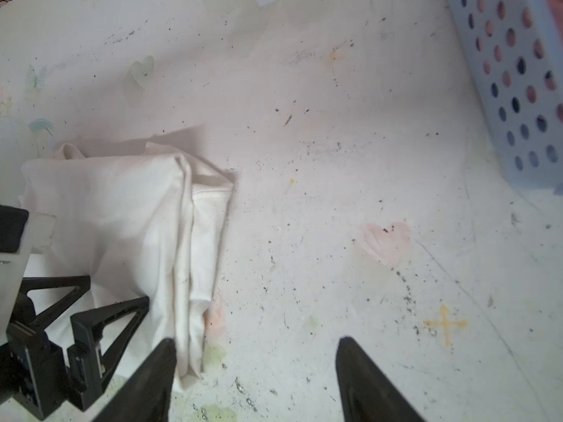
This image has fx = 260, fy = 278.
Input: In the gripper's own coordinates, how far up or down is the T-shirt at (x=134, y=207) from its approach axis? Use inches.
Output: 1.3 in down
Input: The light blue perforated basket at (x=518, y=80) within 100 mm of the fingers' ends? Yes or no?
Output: No
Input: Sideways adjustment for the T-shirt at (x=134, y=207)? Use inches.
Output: 4.8 in to the left
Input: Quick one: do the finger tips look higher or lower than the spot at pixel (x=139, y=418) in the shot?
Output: Higher
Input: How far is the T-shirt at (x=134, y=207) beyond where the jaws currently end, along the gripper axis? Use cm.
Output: 17.1 cm
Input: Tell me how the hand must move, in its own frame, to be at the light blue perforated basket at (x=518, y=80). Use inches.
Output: 5.4 in to the right / 3.2 in up / 3.3 in forward
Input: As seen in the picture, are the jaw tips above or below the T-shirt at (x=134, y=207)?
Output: Below
